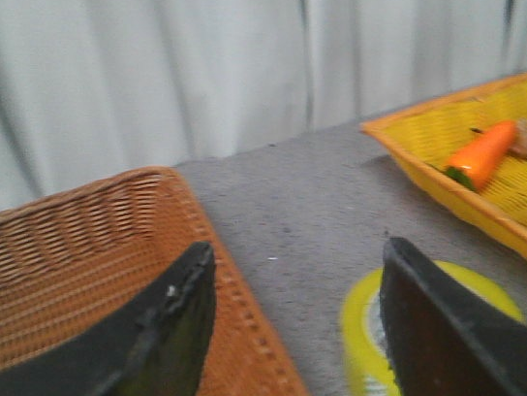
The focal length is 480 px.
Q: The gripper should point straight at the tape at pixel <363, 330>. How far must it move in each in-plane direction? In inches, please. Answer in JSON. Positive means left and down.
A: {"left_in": -1.8, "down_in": 5.3}
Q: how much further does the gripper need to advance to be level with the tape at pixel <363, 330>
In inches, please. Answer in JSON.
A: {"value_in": 5.8}
